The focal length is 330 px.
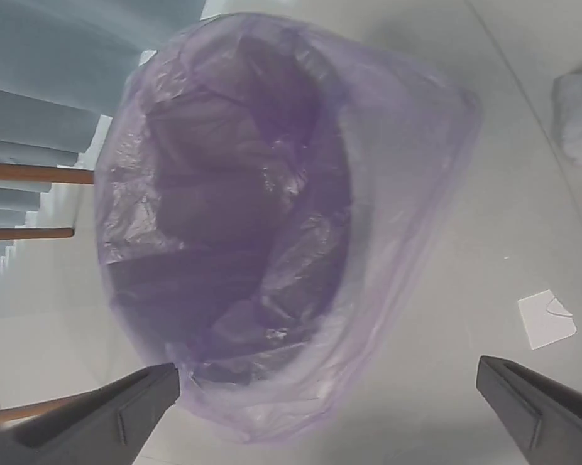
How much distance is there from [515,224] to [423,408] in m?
0.227

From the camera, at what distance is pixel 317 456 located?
41.3 centimetres

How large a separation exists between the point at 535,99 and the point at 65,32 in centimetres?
70.8

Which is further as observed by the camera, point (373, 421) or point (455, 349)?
point (373, 421)

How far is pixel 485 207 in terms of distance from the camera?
0.298 meters

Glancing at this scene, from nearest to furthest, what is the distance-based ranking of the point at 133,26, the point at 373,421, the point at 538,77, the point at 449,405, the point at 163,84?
the point at 163,84, the point at 538,77, the point at 449,405, the point at 373,421, the point at 133,26

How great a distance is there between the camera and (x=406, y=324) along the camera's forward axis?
13.27 inches

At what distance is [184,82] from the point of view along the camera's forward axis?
222 millimetres

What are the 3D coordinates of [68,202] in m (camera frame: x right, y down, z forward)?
(-0.629, -0.075, 0.827)

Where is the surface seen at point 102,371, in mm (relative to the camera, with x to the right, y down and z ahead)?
(-505, 372, 780)

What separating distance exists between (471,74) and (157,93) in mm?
316

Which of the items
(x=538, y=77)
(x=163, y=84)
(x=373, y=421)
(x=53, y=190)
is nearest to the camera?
(x=163, y=84)

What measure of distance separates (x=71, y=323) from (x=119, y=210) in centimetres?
86.6

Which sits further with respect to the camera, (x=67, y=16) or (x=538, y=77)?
(x=67, y=16)

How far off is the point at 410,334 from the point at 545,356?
0.477 ft

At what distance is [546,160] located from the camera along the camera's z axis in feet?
0.860

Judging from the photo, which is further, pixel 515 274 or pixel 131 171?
pixel 515 274

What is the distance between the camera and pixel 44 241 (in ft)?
3.118

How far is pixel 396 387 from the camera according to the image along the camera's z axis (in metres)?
0.345

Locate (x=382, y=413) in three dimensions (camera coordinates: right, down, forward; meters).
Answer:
(0.105, 0.221, 0.356)

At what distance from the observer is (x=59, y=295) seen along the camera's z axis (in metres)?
0.900

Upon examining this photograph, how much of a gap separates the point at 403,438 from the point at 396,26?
508 millimetres

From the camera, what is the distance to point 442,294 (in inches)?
12.46
